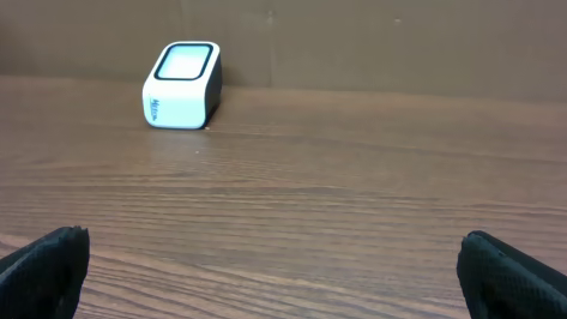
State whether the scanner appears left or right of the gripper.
Left
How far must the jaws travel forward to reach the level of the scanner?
Around 40 centimetres
